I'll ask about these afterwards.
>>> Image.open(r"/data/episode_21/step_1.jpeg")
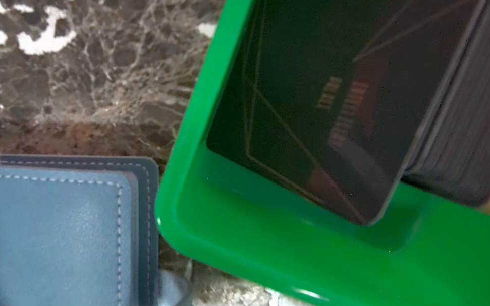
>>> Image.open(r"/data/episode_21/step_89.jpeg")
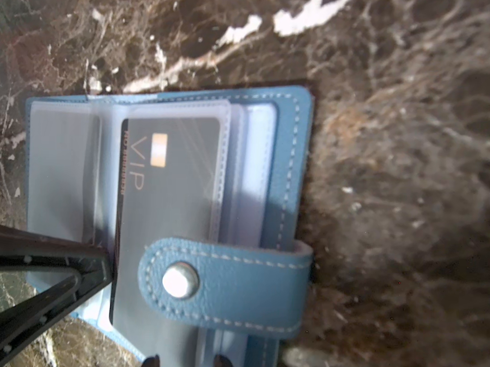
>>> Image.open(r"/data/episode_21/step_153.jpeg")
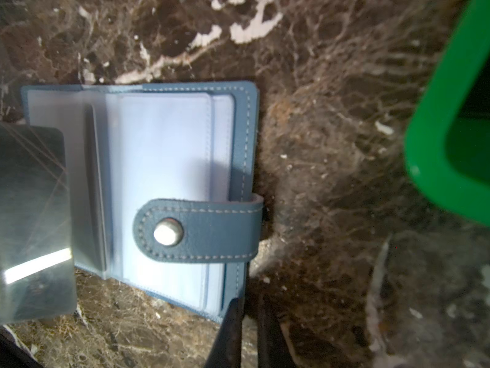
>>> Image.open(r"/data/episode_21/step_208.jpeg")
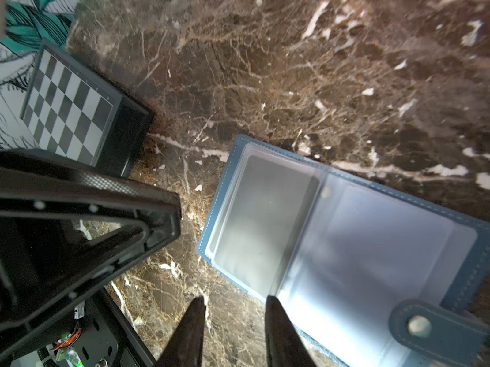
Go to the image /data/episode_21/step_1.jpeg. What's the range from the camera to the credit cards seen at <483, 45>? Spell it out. eight centimetres
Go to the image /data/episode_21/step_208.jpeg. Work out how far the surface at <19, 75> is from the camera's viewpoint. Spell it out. thirty-five centimetres
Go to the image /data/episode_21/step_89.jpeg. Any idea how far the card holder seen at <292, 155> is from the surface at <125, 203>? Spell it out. seven centimetres
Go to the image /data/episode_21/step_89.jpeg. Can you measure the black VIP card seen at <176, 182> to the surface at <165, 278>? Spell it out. three centimetres
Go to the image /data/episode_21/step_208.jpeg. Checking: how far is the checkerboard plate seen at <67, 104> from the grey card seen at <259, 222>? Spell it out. twenty-eight centimetres
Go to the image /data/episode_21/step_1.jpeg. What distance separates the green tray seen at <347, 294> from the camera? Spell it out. nine centimetres
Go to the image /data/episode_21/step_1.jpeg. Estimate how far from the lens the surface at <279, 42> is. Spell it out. eleven centimetres
